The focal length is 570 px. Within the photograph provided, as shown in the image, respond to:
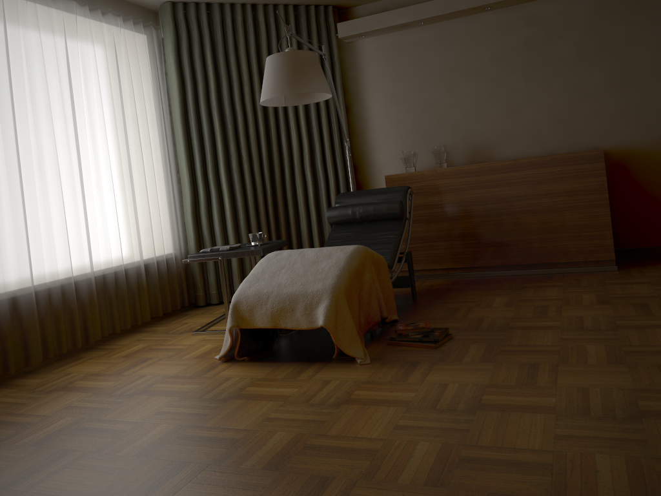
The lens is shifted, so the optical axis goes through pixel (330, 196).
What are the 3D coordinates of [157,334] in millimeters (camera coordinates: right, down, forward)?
(-1168, 930, 3858)

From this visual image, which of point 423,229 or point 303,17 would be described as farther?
point 303,17

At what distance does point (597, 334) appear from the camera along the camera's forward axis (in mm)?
2743

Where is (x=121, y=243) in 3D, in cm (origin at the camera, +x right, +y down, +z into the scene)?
(-146, 32, 397)

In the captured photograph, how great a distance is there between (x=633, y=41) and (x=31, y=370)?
477cm

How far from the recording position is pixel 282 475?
174cm

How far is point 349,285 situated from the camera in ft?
9.47

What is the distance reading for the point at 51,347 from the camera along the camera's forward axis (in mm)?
3386

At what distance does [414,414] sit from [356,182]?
11.2 feet

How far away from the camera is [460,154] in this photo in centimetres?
497

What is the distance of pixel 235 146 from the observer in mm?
4729

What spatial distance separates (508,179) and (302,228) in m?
1.79

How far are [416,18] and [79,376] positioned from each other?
145 inches

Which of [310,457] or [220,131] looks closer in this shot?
[310,457]

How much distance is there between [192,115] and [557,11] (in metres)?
3.06

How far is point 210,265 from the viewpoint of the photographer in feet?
15.3

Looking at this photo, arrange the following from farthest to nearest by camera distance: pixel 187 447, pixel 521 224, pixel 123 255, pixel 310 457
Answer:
pixel 521 224, pixel 123 255, pixel 187 447, pixel 310 457

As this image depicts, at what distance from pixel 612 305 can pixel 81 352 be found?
3.22 metres

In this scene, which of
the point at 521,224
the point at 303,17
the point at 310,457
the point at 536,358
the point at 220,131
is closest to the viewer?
the point at 310,457

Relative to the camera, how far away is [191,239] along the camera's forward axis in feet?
15.2

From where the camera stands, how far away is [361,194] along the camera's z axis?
14.1 ft

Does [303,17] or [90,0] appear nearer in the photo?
[90,0]

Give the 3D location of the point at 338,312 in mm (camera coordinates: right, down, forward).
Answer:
(39, 559, 2758)
